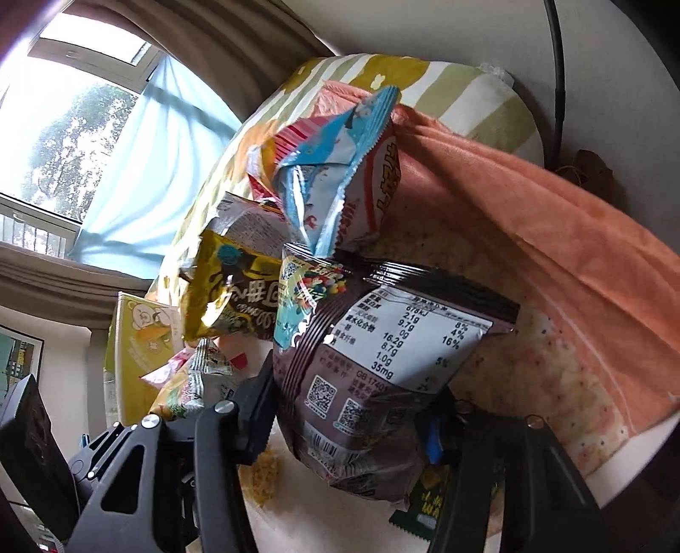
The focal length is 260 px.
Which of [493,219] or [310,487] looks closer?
[493,219]

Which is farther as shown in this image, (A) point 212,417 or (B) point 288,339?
(B) point 288,339

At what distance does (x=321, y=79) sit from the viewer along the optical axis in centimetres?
60.4

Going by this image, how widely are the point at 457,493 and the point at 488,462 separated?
0.01 m

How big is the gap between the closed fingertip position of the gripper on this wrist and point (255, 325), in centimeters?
5.6

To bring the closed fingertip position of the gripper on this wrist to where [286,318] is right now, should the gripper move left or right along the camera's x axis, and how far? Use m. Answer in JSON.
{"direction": "left", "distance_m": 0.021}

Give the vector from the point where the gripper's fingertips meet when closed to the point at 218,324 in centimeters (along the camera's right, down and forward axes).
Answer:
(-7.8, -1.4, 2.1)

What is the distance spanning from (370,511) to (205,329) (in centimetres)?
16.1

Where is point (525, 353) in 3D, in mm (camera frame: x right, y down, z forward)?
(85, 30, 95)

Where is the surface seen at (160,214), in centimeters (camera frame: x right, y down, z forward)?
(-98.5, -40.5, 113.2)

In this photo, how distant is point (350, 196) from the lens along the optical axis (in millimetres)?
102

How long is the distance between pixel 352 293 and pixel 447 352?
0.121 ft

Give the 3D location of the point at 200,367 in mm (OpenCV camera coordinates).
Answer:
(-90, 51, 145)

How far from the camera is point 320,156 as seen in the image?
11.3 cm

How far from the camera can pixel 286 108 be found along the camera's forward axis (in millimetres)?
690

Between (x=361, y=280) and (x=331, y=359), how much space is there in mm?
29

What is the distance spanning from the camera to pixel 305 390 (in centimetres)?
8.7

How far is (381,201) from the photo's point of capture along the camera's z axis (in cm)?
11.5

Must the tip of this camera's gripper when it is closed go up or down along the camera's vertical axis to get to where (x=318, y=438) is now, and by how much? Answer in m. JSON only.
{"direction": "down", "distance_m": 0.021}

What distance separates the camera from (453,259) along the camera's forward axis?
0.13 metres

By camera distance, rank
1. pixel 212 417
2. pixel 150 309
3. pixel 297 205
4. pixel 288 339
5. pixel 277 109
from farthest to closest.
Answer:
pixel 277 109
pixel 150 309
pixel 297 205
pixel 288 339
pixel 212 417

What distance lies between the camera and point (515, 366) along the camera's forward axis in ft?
0.32

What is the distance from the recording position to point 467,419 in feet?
0.23

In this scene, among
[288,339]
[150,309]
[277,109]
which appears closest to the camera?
[288,339]

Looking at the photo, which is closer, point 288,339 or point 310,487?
point 288,339

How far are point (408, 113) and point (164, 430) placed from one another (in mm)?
174

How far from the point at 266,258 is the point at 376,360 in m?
0.10
